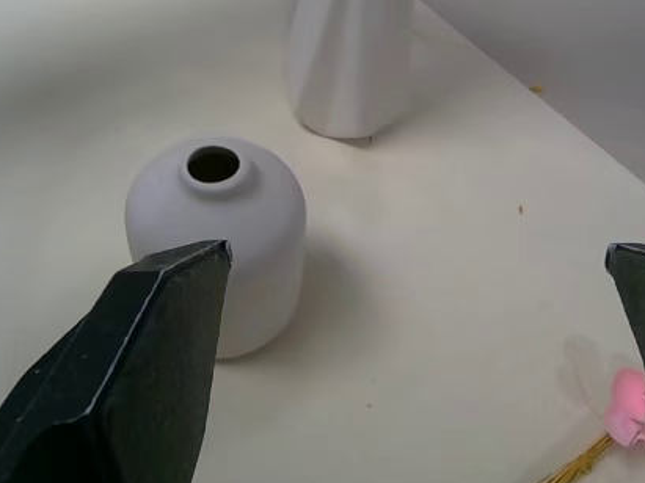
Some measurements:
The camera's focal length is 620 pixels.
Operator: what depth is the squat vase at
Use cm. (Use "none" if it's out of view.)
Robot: 23.1 cm
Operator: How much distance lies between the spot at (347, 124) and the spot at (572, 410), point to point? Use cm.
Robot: 19.3 cm
